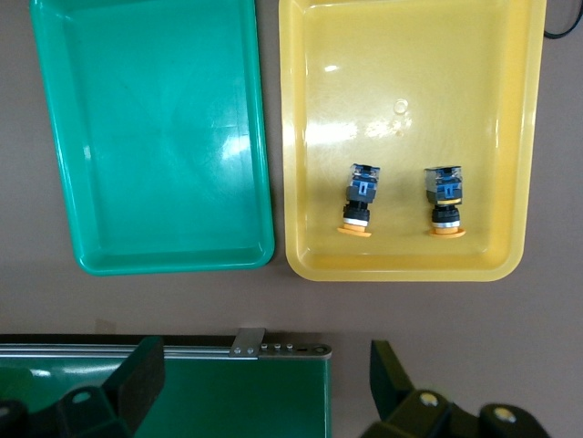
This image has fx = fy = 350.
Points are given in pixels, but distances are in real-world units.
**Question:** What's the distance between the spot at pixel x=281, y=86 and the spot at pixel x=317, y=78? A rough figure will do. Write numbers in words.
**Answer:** Five centimetres

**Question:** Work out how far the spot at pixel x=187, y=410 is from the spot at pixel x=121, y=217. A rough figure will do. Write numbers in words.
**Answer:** Twenty-five centimetres

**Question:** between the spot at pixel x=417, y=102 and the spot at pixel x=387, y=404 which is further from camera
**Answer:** The spot at pixel x=417, y=102

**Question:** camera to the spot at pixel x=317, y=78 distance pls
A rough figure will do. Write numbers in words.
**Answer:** Forty centimetres

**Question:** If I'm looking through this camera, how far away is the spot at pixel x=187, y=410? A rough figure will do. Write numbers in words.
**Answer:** Forty-one centimetres

